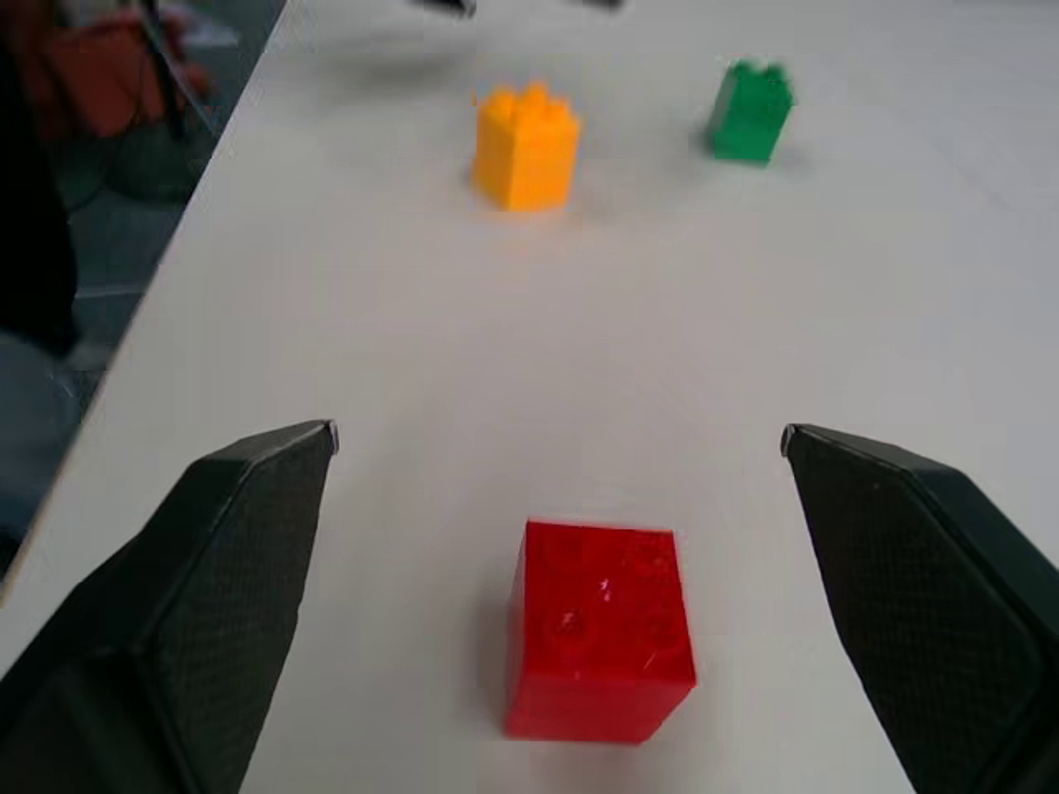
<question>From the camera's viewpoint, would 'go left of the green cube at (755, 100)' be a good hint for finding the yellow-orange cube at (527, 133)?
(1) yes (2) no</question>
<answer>(1) yes</answer>
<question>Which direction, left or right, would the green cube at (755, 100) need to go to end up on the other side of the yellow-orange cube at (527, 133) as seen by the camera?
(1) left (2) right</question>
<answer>(1) left</answer>
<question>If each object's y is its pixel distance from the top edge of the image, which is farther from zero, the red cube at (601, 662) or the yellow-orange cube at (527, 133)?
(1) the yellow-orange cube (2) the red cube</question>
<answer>(2) the red cube</answer>
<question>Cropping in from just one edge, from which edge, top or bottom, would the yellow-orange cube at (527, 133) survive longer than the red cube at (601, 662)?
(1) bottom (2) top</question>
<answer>(1) bottom</answer>
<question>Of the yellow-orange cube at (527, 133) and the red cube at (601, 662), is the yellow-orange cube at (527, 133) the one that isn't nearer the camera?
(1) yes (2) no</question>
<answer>(1) yes</answer>
